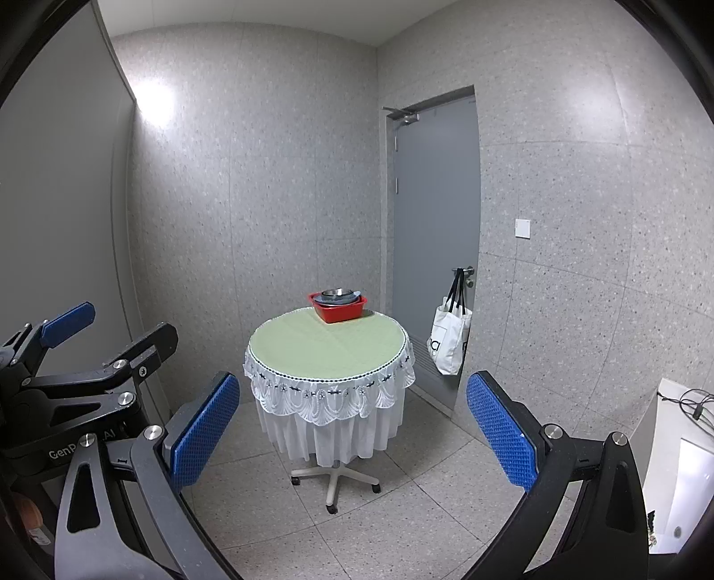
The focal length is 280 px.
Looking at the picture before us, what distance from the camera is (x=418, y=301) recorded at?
2.061 m

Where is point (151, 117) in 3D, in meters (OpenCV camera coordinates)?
(-1.315, -1.134, 1.180)

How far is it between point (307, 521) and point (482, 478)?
1.020m

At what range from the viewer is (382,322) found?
1.185 meters

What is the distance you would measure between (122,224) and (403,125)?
6.961 feet

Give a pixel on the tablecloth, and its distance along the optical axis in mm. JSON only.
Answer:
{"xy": [330, 393], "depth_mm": 795}

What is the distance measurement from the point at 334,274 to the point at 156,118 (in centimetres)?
176.7

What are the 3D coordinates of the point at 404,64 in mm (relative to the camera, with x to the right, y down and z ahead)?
(407, -1766, 1604)

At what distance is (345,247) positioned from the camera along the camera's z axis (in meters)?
2.110

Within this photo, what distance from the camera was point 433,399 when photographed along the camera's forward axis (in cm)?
195.6

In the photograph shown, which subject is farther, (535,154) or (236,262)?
(236,262)

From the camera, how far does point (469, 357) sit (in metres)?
1.608

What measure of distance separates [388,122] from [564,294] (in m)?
1.801

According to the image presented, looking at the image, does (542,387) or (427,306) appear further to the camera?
(427,306)

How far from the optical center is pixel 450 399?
1.829 m

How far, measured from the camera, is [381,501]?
3.819 feet

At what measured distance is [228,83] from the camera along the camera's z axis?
53.70 inches

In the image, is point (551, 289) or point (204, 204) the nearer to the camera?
point (551, 289)
